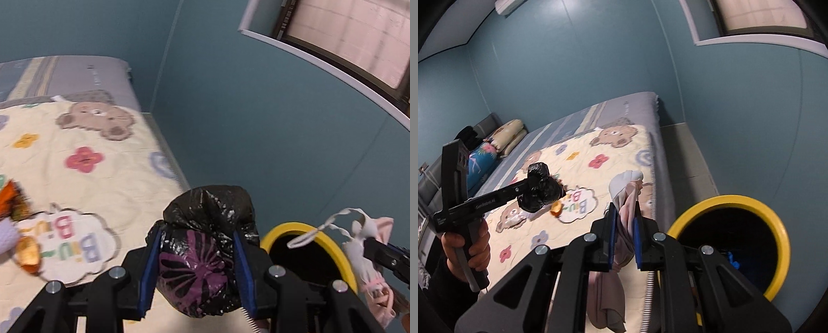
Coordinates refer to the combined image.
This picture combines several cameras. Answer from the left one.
Find the real distance, not the image one, between the bin located at x=333, y=248 and the spot at x=54, y=157. [centimeters] A rough figure will do. Reply in plain English.
Answer:
The straight-line distance between the bin located at x=333, y=248 and the spot at x=54, y=157 is 67 cm.
Give an estimate of the distance between the mask located at x=361, y=248 and the small orange scrap located at x=28, y=253. [centimeters] A rough figure will do. Reply in plain English.
Answer:
Going straight from the mask located at x=361, y=248 to the small orange scrap located at x=28, y=253 covers 43 cm.
What is the depth value of the spot at x=79, y=78? [centimeters] A rough figure will do. Reply in plain English.
Answer:
The z-distance from the camera to the spot at x=79, y=78 is 84 cm.
